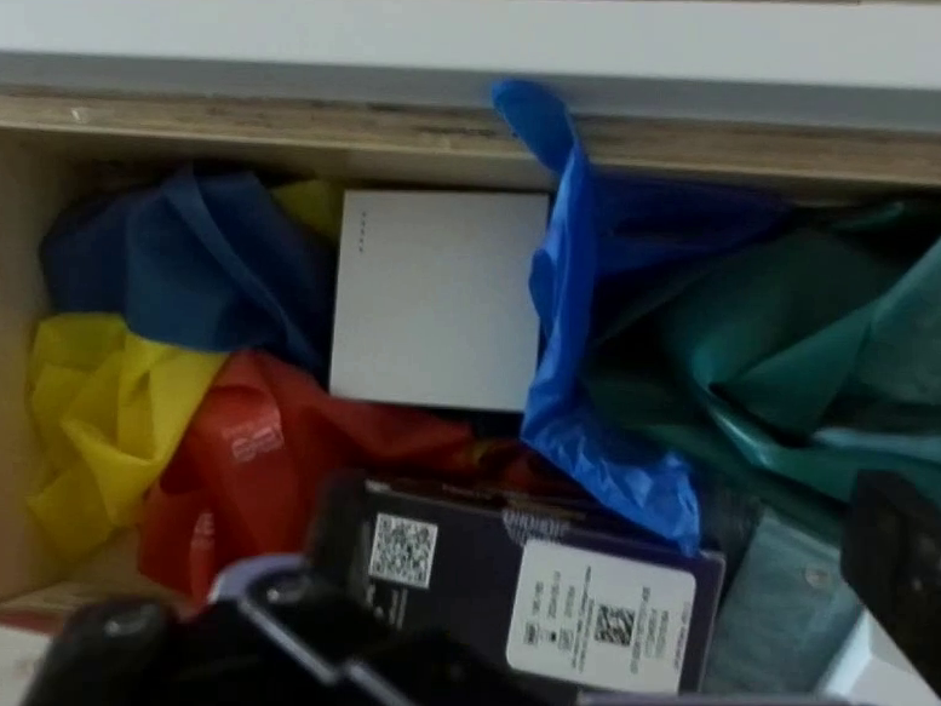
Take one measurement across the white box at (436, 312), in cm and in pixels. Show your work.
Real span ~ 7.4 cm
Edges: (429, 407), (446, 190)
Span in the image = sqrt((446 - 429)**2 + (407 - 190)**2) = 218 px
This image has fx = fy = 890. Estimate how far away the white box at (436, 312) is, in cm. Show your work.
Depth = focal length * real span / span in the image = 890 * 7.4 / 218 = 30.2 cm
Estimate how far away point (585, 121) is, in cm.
24.7
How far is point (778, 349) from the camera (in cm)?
24.4
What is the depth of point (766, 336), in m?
0.246
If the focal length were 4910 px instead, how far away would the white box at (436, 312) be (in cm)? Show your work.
Depth = focal length * real span / span in the image = 4910 * 7.4 / 218 = 166.7 cm
